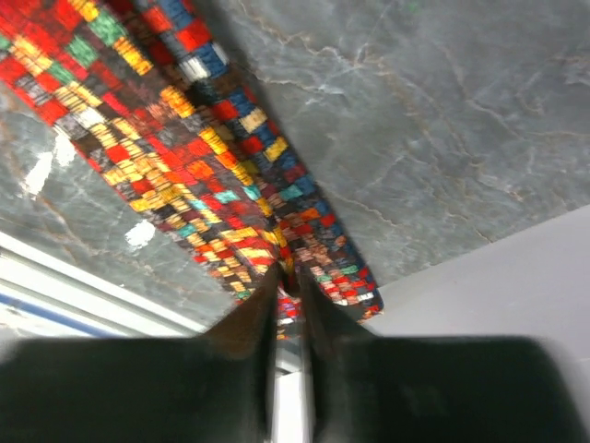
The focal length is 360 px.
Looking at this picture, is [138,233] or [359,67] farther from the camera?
[138,233]

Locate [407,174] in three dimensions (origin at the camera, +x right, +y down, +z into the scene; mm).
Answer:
(44, -18, 139)

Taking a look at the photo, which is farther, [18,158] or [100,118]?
[18,158]

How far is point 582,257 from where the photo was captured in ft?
0.583

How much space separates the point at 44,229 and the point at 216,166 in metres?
0.101

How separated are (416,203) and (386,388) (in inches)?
4.98

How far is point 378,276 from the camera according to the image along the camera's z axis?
0.190 m

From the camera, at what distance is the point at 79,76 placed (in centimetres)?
10.0

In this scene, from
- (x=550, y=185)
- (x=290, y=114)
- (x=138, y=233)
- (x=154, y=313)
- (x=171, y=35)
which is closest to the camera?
(x=171, y=35)

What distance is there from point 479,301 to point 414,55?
0.523 ft

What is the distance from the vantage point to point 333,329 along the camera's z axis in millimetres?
81

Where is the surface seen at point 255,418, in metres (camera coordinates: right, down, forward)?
(-0.007, 0.038, 0.070)

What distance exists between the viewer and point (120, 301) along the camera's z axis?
0.686 ft

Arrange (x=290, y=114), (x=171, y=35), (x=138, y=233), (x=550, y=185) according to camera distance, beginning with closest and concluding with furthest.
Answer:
(x=171, y=35) → (x=290, y=114) → (x=550, y=185) → (x=138, y=233)

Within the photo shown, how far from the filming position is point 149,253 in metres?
0.176

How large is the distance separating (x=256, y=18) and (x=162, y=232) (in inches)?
4.03

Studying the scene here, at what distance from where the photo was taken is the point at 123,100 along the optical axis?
104 millimetres

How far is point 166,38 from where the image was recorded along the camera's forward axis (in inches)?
3.74

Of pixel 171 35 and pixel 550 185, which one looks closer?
pixel 171 35

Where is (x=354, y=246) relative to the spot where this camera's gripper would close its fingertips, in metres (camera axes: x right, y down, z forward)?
(0.031, -0.009, 0.023)

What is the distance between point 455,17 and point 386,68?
0.071 feet

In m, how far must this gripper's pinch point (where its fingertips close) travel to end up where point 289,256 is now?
0.007

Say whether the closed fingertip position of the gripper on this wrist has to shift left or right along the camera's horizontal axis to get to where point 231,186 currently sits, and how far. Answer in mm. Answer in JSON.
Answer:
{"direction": "left", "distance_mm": 19}

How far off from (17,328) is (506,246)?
0.291 meters

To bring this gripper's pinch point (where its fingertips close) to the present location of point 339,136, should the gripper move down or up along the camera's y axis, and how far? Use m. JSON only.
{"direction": "up", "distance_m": 0.051}

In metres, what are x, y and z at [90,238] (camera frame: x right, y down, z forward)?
(-0.095, 0.008, 0.168)

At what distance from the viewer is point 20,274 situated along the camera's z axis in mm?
189
